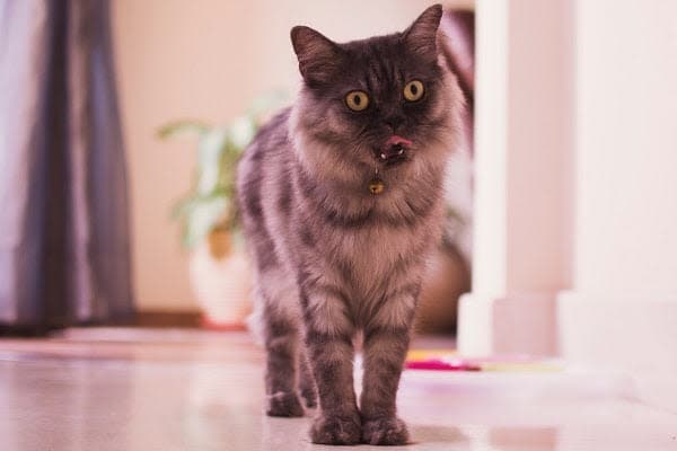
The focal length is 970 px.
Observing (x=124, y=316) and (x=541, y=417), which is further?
(x=124, y=316)

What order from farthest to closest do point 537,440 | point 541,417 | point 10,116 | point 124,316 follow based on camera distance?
point 124,316
point 10,116
point 541,417
point 537,440

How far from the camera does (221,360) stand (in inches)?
118

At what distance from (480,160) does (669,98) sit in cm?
97

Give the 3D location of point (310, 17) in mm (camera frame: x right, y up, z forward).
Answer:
(-157, 1179, 5477)

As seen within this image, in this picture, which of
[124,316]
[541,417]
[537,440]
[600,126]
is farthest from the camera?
[124,316]

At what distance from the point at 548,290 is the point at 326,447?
1.38 m

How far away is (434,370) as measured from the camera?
87.3 inches

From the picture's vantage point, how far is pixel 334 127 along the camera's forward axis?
4.66 feet

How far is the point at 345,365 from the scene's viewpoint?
57.2 inches

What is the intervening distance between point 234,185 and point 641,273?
34.6 inches

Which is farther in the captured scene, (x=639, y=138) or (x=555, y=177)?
(x=555, y=177)

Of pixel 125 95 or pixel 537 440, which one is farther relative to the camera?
pixel 125 95

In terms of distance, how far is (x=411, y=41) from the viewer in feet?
4.82

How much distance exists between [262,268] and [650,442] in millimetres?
767

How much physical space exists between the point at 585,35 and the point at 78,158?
8.35ft

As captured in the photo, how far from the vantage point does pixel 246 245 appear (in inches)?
77.4

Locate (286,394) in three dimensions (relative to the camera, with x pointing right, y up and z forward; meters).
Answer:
(-0.09, -0.30, 1.73)

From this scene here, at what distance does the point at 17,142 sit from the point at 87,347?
1061 millimetres

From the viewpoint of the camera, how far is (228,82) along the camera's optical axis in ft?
18.6

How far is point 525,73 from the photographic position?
8.49 ft

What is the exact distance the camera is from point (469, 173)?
16.6 feet

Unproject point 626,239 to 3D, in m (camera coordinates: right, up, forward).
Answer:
(0.63, -0.03, 2.12)
